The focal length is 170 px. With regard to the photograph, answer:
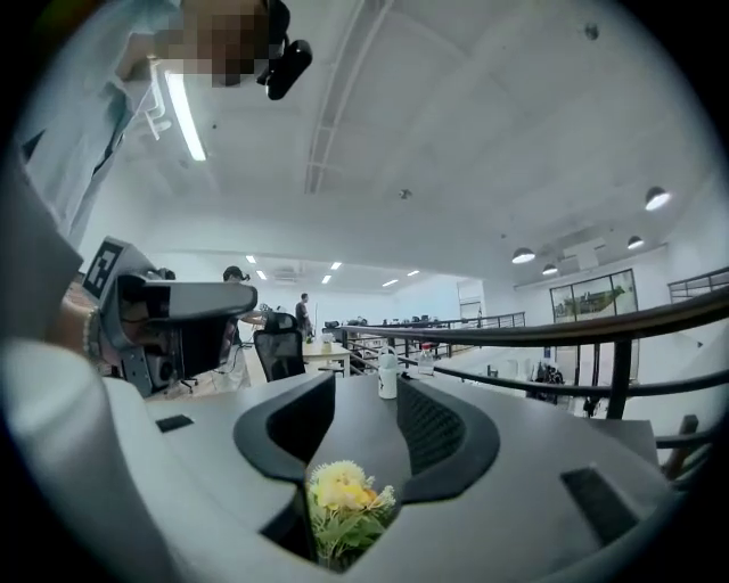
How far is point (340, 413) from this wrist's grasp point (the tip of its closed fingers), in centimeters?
60.8

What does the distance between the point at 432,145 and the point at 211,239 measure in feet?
12.96

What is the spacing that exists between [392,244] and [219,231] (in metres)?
3.27

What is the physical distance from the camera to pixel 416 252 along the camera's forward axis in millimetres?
3653

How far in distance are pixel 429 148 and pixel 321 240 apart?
239.5cm

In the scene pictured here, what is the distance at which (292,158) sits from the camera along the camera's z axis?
87.50 inches

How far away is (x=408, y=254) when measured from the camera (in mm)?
3585

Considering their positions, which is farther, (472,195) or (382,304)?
(382,304)

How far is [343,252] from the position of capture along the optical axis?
3118mm

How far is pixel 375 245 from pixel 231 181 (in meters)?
3.01

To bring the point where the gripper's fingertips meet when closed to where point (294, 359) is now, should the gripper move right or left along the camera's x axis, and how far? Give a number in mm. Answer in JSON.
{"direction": "left", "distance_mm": 615}

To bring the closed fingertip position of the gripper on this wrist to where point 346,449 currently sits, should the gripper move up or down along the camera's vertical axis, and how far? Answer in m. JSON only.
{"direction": "down", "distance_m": 0.371}

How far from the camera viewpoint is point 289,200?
9.272 feet

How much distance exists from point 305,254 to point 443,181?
2.93 metres

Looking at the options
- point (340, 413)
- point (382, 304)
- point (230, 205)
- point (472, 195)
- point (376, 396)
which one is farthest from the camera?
point (382, 304)

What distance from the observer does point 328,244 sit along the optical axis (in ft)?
9.94

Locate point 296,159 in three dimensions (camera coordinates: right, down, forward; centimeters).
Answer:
(-109.2, -203.7, 224.6)

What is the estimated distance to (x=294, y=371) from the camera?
1.32 m

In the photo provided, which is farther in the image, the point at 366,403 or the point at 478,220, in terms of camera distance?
the point at 478,220

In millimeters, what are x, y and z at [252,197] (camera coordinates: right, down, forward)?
(-2069, -1667, 2598)

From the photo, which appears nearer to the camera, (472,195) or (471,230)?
(472,195)

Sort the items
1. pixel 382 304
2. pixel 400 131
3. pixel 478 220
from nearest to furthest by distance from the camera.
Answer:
1. pixel 400 131
2. pixel 478 220
3. pixel 382 304

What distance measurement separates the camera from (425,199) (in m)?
3.39

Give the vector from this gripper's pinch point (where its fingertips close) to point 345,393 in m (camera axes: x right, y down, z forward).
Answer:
(-0.089, 0.444, 0.638)

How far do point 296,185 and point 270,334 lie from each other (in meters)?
2.78

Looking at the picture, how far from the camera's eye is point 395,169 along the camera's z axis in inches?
104.25

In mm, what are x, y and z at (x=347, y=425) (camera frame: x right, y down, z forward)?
(-59, 447, 478)
